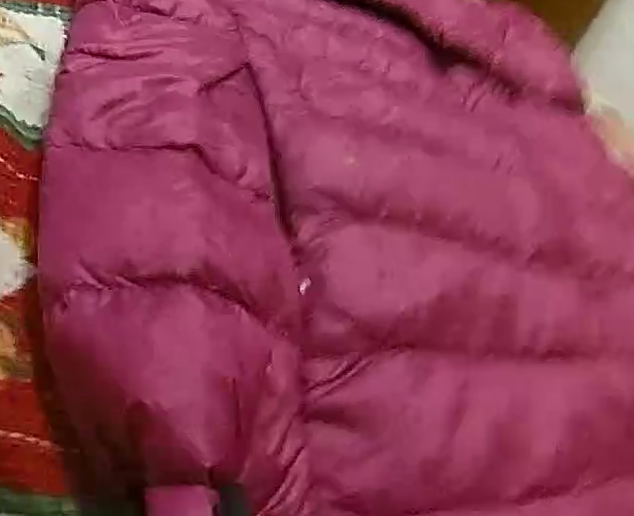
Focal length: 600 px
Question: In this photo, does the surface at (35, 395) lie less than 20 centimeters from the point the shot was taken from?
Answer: Yes.

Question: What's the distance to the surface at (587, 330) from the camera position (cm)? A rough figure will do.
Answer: 22 centimeters.

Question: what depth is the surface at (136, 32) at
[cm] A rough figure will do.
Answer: 20 centimeters.

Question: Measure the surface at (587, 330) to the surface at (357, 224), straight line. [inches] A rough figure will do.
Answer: 4 inches.

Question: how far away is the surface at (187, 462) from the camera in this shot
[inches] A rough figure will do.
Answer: 4 inches.

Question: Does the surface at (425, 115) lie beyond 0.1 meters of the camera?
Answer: Yes.

